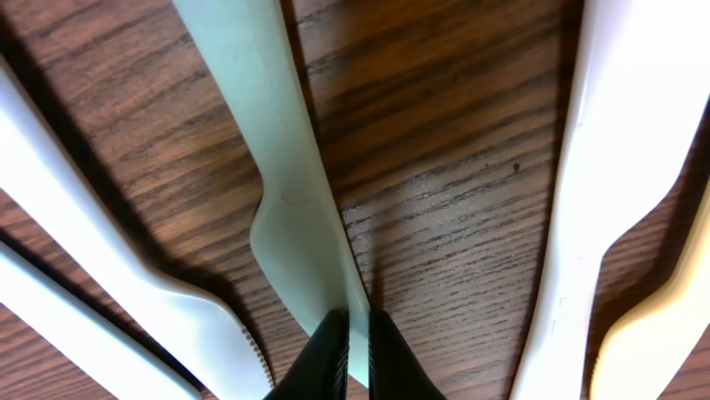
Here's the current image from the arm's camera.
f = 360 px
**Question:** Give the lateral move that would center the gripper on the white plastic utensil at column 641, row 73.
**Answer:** Roughly 49 millimetres right.

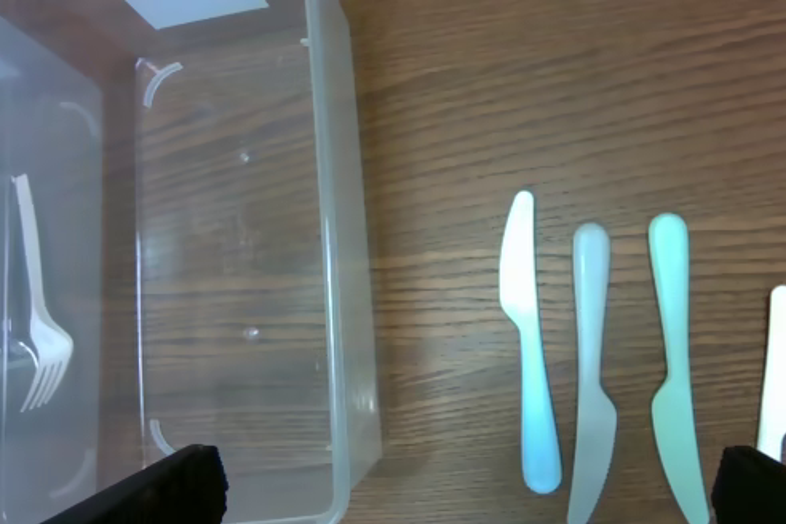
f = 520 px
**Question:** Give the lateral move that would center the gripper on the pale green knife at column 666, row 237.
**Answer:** Roughly 118 millimetres right.

